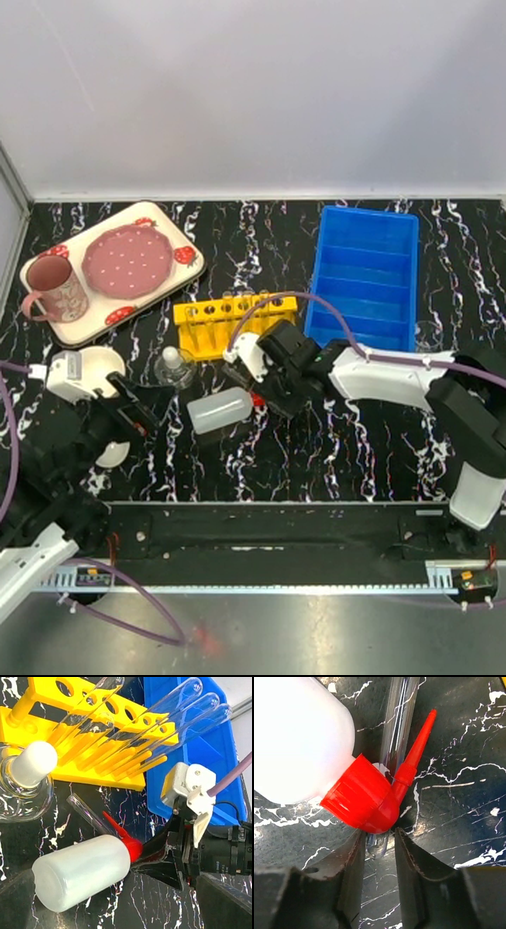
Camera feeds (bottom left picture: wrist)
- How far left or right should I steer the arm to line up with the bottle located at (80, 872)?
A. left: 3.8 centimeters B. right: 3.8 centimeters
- A.
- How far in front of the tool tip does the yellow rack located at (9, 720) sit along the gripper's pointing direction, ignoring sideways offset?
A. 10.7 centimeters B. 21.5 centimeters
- B.
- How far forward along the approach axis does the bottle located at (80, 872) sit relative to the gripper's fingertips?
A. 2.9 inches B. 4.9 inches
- A.
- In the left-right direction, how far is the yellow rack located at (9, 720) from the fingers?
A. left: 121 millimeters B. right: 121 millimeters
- A.
